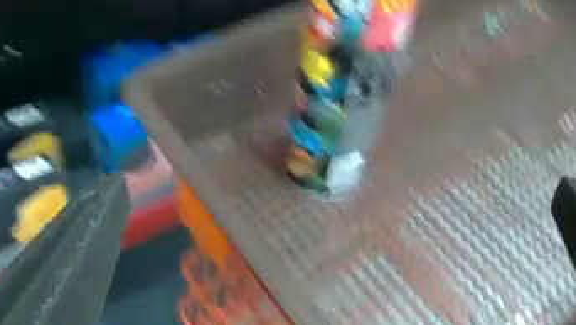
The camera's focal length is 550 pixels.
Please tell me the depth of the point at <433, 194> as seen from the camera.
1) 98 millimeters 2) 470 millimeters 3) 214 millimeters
2
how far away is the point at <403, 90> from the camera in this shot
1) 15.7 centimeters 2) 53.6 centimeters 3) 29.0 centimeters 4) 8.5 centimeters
2
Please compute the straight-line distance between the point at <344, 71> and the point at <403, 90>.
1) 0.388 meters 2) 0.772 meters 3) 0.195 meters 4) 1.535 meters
3
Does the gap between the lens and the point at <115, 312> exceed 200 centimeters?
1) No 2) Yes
1
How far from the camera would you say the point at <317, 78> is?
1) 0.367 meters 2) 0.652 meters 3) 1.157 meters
1
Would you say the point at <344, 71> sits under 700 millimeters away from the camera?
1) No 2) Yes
2
